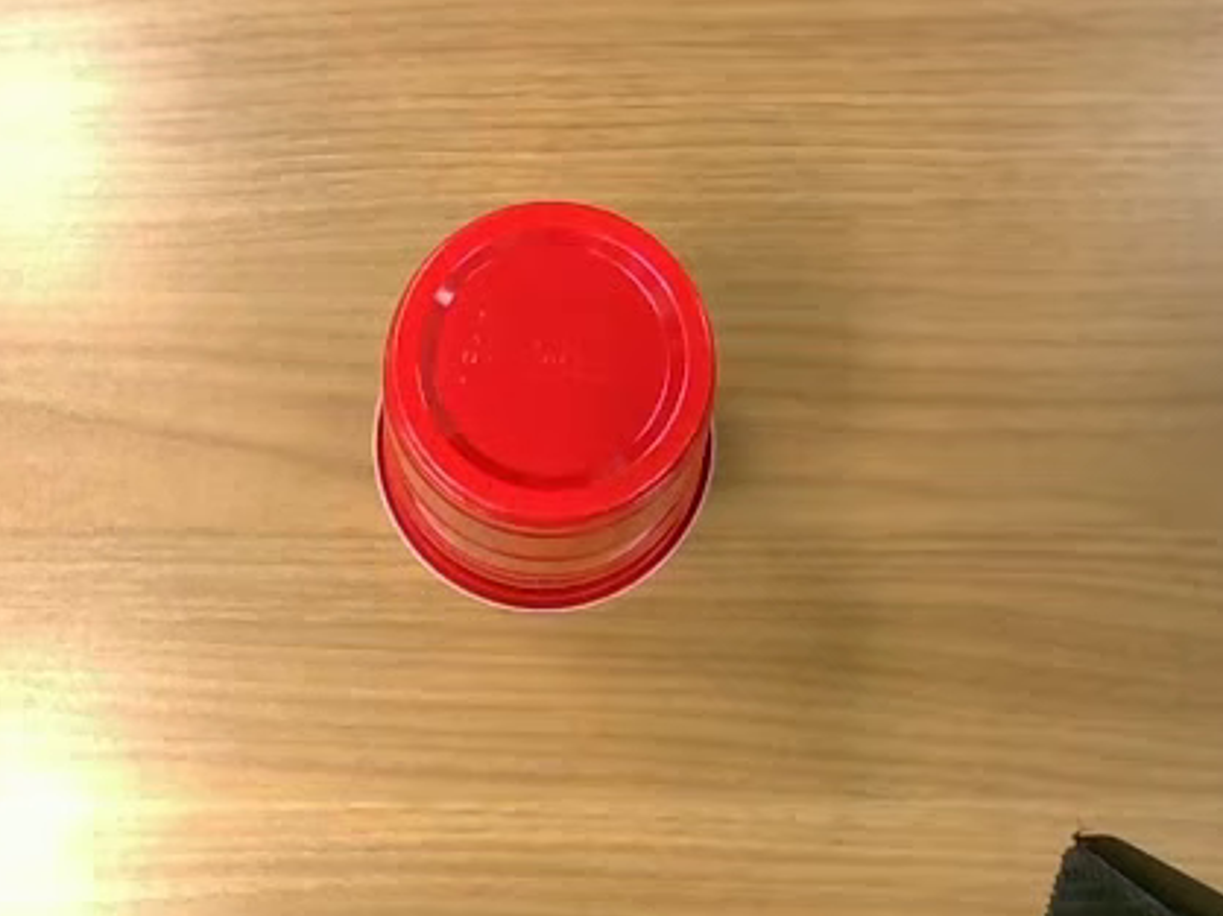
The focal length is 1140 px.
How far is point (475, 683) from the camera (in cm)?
32.0
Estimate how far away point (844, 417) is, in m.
0.33
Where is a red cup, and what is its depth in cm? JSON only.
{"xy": [551, 355], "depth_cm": 21.5}
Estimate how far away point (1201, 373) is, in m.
0.32
